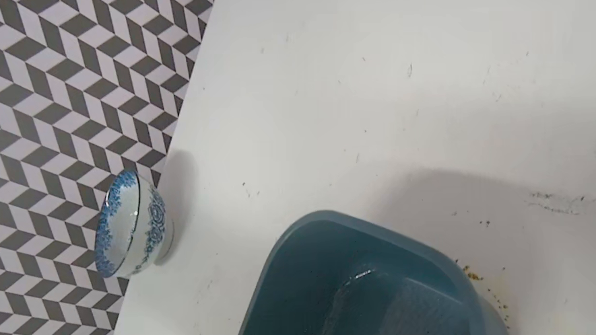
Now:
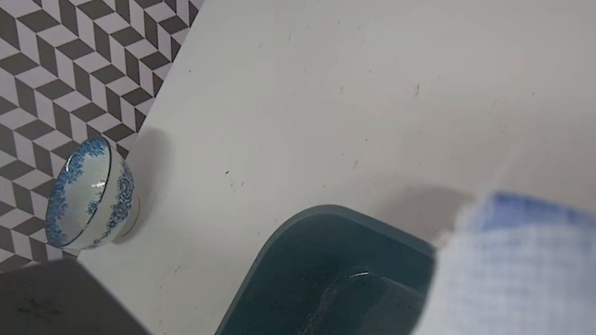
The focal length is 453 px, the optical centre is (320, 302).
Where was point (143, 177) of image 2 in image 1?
[174, 199]
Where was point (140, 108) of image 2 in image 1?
[166, 131]
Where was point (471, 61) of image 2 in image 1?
[463, 30]
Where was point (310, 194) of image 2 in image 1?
[313, 192]
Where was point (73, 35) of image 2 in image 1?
[98, 76]
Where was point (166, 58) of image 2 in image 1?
[184, 78]
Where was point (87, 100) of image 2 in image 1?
[119, 134]
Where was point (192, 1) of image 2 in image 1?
[201, 17]
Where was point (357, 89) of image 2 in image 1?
[355, 79]
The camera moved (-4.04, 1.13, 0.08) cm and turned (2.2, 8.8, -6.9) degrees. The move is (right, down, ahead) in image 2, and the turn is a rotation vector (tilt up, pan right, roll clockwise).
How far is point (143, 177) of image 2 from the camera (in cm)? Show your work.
In image 1: (174, 199)
Lens distortion: small, but non-square pixels can throw off triangulation
Estimated depth: about 52.7 cm
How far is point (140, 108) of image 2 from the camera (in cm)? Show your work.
In image 1: (166, 131)
Lens distortion: small, but non-square pixels can throw off triangulation
Estimated depth: about 57.8 cm
